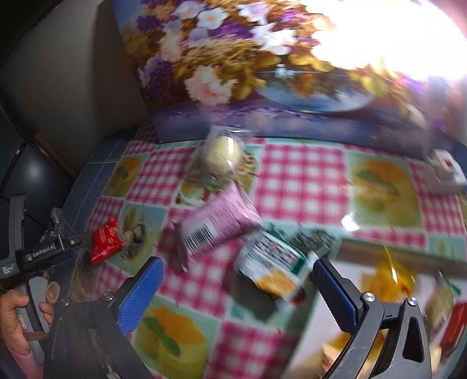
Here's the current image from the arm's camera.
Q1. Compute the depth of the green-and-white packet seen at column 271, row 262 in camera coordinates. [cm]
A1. 15.9 centimetres

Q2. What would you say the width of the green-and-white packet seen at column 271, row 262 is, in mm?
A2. 49 millimetres

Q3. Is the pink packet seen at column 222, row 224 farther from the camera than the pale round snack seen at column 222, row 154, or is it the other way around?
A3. the pale round snack

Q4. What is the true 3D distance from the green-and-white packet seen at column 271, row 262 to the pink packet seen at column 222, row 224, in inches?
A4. 2.5 inches

